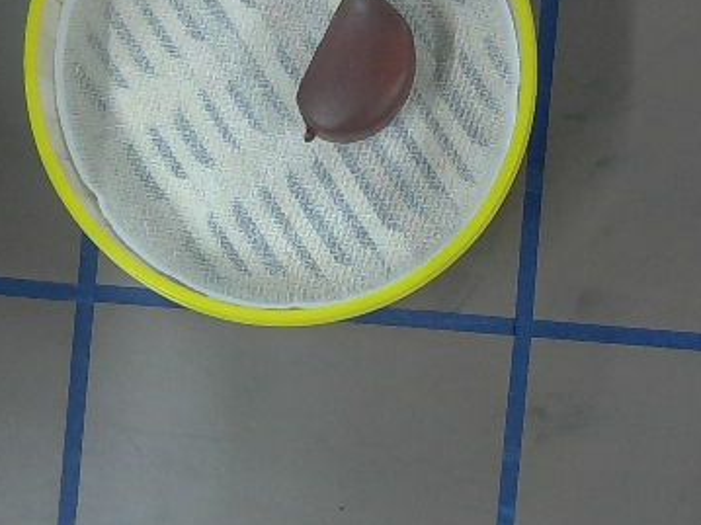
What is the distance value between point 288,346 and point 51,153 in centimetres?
16.9

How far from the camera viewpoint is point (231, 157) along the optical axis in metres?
0.429

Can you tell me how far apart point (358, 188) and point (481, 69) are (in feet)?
0.260

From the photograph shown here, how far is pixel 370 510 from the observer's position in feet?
1.658

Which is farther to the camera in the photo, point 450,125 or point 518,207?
point 518,207

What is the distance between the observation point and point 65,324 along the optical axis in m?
0.521

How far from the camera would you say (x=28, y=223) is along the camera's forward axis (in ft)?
1.718

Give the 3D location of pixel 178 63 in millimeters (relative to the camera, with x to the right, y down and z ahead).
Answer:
(-79, -92, 432)

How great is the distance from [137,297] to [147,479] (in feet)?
0.335

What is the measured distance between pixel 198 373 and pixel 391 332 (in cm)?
11.1

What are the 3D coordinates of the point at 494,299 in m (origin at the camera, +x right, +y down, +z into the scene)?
(0.081, 0.021, 0.501)

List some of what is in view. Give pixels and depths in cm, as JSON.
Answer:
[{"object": "steamer", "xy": [59, 123], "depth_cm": 42.2}]

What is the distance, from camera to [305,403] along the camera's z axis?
509 mm

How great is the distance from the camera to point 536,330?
1.638 ft

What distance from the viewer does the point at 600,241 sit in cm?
49.7

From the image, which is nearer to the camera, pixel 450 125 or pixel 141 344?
pixel 450 125

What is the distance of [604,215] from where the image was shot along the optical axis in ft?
1.631
